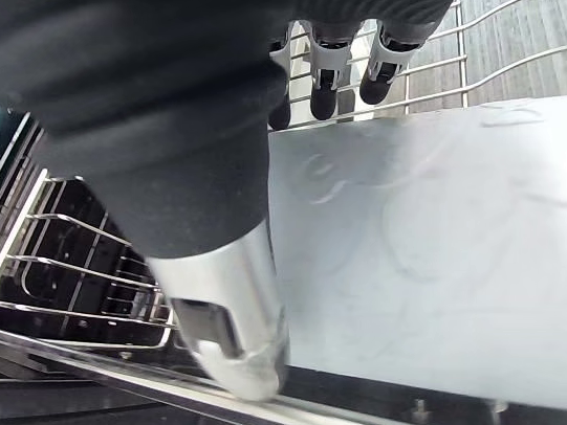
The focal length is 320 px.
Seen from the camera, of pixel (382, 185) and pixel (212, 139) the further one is pixel (382, 185).
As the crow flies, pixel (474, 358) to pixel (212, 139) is 9.2 cm.
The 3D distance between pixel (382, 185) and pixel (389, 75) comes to 5.8 cm.
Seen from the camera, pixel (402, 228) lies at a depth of 11.0 cm.
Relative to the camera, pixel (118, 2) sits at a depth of 3.7 cm.
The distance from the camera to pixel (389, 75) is 14.4 cm.
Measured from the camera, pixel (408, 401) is 9.0 cm away.
